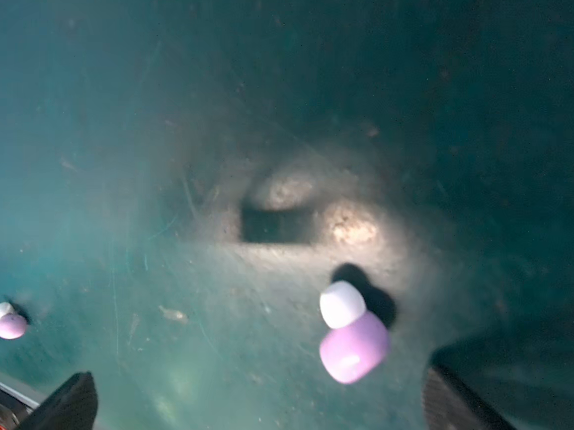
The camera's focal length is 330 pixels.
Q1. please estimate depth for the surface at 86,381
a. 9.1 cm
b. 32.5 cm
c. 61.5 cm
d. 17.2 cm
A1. a

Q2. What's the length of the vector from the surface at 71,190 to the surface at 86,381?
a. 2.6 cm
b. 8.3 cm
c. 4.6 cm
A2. b

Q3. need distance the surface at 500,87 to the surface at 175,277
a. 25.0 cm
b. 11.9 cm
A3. b

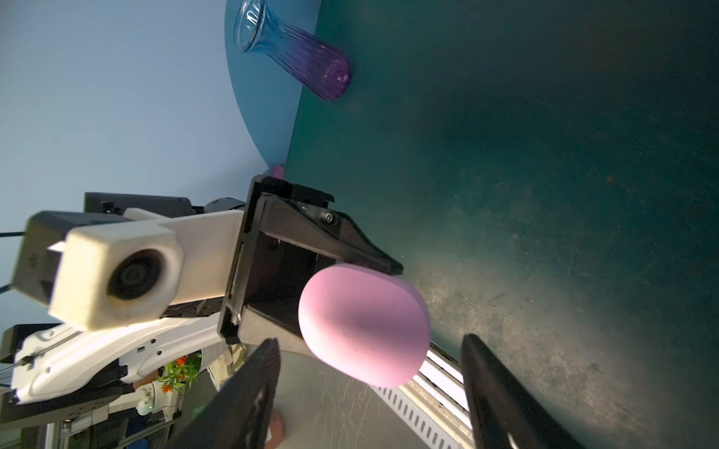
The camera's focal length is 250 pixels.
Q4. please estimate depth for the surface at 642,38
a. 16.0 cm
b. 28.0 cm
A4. b

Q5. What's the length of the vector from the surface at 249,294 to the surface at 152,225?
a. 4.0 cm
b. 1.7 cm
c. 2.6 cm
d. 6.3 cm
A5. d

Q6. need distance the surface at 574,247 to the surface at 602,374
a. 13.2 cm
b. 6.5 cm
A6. a

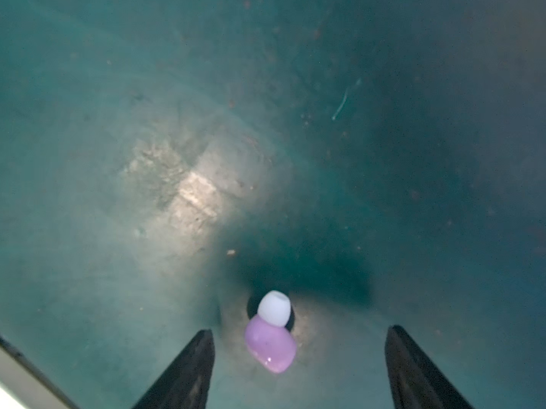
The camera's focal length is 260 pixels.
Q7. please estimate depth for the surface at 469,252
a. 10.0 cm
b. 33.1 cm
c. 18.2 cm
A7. a

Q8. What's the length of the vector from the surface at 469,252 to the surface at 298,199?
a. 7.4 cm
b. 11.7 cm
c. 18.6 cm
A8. a

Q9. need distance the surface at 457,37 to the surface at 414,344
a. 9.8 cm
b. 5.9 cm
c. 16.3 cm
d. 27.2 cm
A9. a

